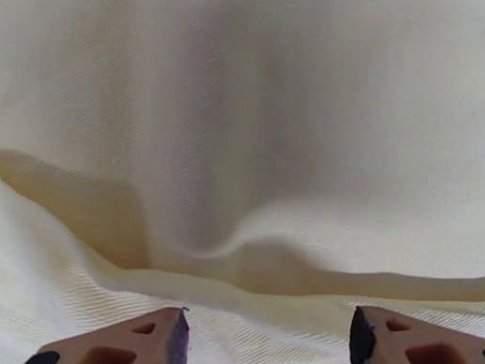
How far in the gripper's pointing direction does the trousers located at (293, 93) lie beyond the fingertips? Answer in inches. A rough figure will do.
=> 2
